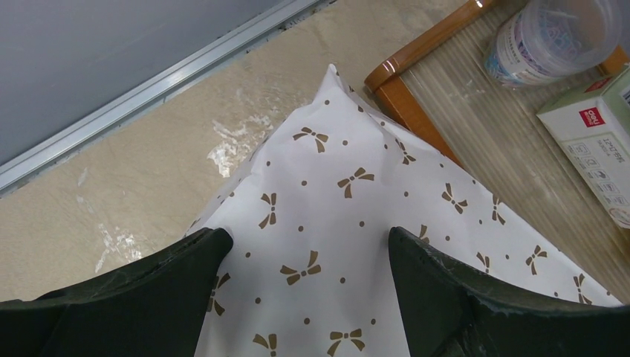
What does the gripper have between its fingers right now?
It appears to be holding or touching a white sheet of material with a brown bow pattern.
I need to know which is nearer the camera, point (89,50) or the spot located at (334,208). Use a full sentence.
In this photo, of point (89,50) and the spot located at (334,208), the one closer to the camera is the spot located at (334,208).
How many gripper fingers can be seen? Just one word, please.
Two
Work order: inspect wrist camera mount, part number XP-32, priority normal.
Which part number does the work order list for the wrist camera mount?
Part number XP-32
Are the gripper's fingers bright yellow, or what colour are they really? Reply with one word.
Black
